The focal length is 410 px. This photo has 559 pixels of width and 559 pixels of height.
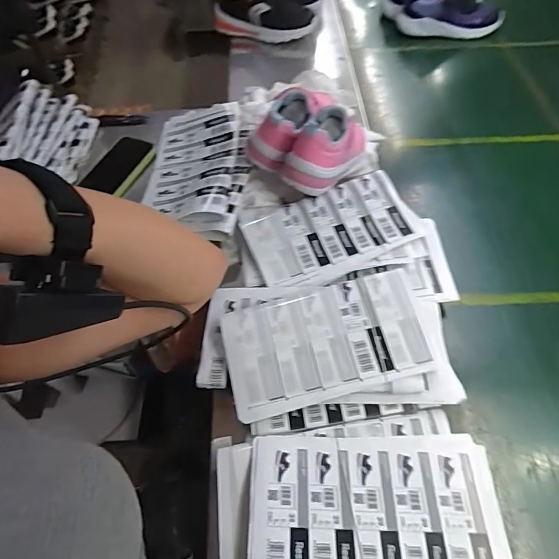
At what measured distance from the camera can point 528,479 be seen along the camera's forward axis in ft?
1.481

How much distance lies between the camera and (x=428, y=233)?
0.594 meters

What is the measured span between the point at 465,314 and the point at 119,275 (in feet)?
1.578

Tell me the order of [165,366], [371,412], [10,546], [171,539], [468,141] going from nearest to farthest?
1. [10,546]
2. [171,539]
3. [371,412]
4. [165,366]
5. [468,141]

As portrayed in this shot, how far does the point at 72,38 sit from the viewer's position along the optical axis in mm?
2023

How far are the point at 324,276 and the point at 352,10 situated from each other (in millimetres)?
913

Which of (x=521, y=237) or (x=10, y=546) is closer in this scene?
(x=10, y=546)

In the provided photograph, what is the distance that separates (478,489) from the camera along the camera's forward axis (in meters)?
0.419

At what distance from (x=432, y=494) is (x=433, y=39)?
39.57 inches

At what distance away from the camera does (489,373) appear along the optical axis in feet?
1.894

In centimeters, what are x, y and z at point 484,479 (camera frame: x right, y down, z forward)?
(21.2, 20.7, 42.5)

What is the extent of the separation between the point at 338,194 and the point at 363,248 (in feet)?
0.310

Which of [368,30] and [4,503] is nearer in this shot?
[4,503]

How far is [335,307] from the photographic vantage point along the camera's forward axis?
0.502 m

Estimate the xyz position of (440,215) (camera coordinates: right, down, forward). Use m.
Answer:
(0.264, -0.105, 0.670)

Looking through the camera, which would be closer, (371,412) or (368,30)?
(371,412)

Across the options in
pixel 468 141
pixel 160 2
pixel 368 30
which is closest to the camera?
pixel 468 141

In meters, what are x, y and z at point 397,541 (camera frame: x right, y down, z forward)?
(0.112, 0.248, 0.389)

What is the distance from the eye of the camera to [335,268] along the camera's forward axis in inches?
22.52

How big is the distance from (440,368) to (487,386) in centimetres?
15.7

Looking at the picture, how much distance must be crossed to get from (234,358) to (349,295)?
16.0cm

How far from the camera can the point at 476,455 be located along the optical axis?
0.439 meters

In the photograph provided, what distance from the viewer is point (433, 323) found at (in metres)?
0.495
